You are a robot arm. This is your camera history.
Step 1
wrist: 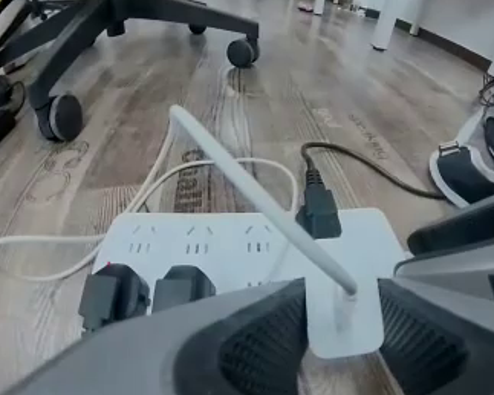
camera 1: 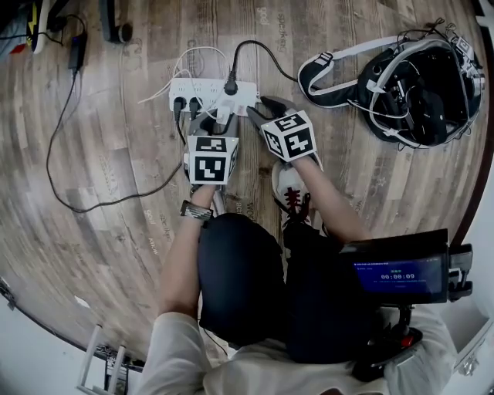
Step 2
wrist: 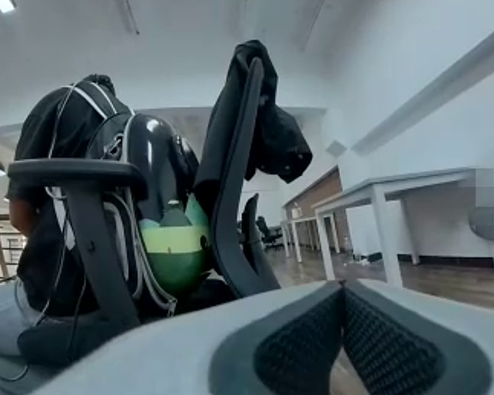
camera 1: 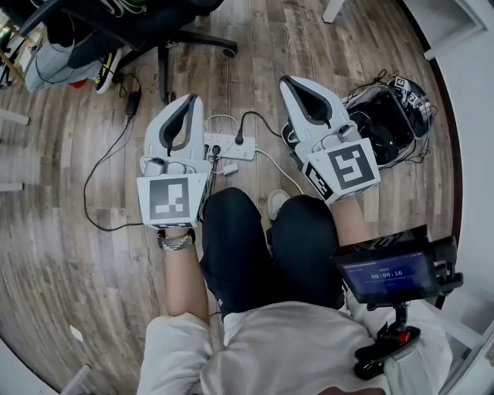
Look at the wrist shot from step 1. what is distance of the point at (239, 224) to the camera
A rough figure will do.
18 centimetres.
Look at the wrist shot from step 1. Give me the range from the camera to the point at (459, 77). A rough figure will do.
59 centimetres.
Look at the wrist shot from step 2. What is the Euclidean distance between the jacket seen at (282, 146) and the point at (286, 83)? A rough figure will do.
263 centimetres.
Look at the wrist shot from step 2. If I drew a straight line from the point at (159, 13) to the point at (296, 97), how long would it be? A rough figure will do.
225 centimetres.
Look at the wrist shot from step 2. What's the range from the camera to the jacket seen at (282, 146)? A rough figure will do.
76 centimetres.
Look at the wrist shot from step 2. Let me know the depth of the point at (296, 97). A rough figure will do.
294 centimetres.
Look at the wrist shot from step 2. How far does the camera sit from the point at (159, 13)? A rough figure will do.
277 centimetres.
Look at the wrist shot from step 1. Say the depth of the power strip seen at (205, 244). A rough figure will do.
17 centimetres.
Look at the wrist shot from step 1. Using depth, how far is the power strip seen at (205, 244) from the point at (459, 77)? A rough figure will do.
110 centimetres.
